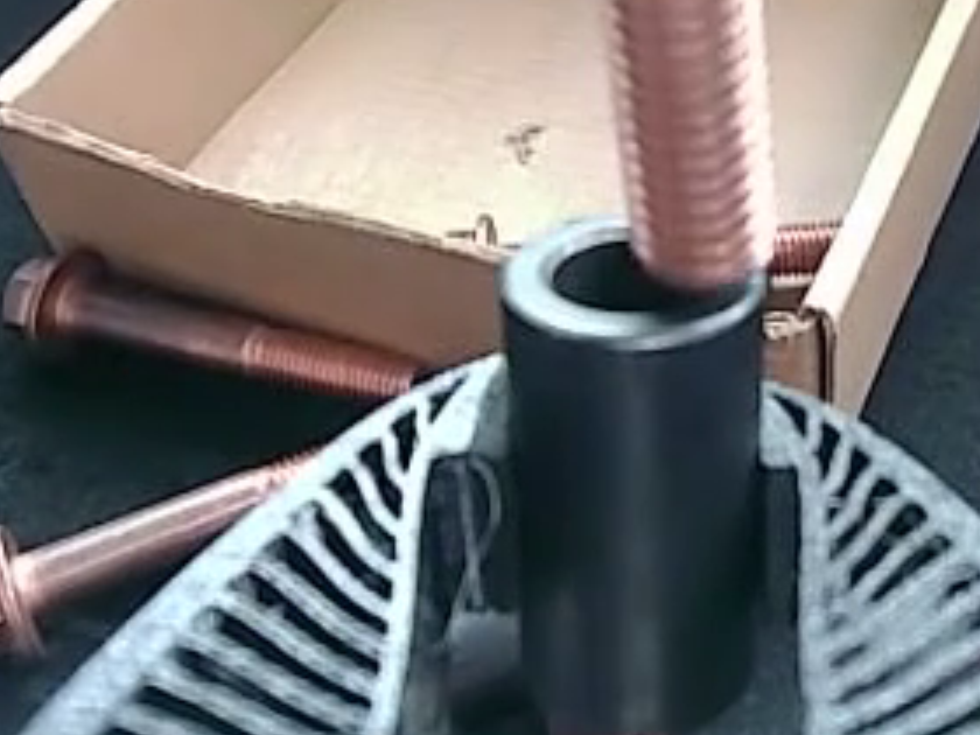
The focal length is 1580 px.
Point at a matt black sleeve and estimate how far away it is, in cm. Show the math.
Pixel: (628, 453)
Endpoints: (509, 486), (761, 486)
Apparent size = 761 - 509 = 252 px
Physical size ≈ 1.9 cm
Depth = focal length · physical size / apparent size = 1580 · 1.9 / 252 = 11.9 cm
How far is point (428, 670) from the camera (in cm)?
10.3
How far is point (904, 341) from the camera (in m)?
0.298
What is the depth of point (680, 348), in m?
0.112
